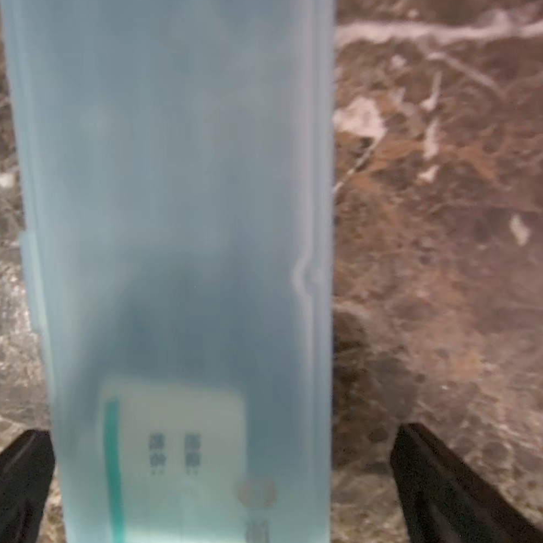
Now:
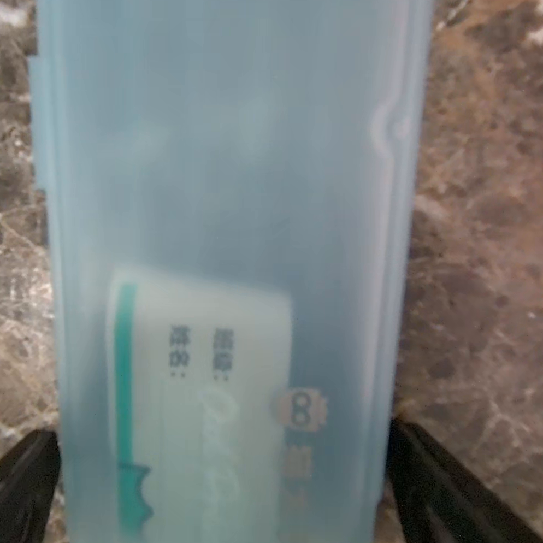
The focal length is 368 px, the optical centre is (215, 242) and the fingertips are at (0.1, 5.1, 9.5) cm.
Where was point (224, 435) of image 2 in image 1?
[199, 516]
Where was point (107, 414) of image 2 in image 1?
[102, 505]
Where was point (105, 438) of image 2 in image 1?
[102, 523]
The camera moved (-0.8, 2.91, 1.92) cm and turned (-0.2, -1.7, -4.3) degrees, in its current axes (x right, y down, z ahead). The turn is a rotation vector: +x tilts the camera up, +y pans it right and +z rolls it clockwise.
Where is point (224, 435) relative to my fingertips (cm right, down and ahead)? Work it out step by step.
In image 1: (199, 516)
Lens distortion: small, but non-square pixels can throw off triangulation
Depth by eye: about 8.8 cm
Right of the camera: about 0.2 cm
Down from the camera: about 4.3 cm
Offset = (right, down, depth) - fingertips = (0.2, 4.3, 8.8) - (0.1, 5.1, 9.5) = (0.1, -0.8, -0.7) cm
Is that point where the fingertips would close? yes
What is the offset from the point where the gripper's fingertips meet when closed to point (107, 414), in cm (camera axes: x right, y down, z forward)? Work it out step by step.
In image 1: (102, 505)
Lens distortion: small, but non-square pixels can throw off triangulation
Depth by eye: about 9.0 cm
Right of the camera: about -2.6 cm
Down from the camera: about 3.9 cm
Offset = (right, down, depth) - fingertips = (-2.6, 3.9, 9.0) - (0.1, 5.1, 9.5) = (-2.7, -1.2, -0.5) cm
Is that point where the fingertips would close? maybe
